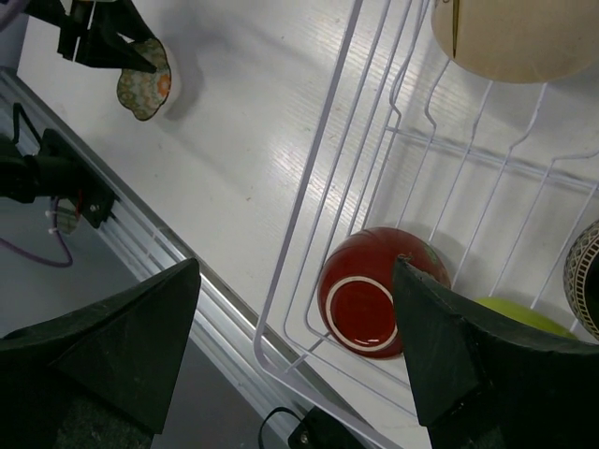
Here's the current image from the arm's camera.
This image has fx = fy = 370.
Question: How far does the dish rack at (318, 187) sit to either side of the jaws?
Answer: right by 0.016 m

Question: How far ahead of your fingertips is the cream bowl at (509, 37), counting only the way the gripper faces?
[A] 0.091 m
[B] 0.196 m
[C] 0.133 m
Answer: C

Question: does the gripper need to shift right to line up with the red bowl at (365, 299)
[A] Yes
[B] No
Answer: A

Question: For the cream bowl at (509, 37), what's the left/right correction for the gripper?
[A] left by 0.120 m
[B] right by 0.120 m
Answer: B

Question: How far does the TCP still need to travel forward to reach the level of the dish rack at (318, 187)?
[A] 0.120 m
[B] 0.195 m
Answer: B

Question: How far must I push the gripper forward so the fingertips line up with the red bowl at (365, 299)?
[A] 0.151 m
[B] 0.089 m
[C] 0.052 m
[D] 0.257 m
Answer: C

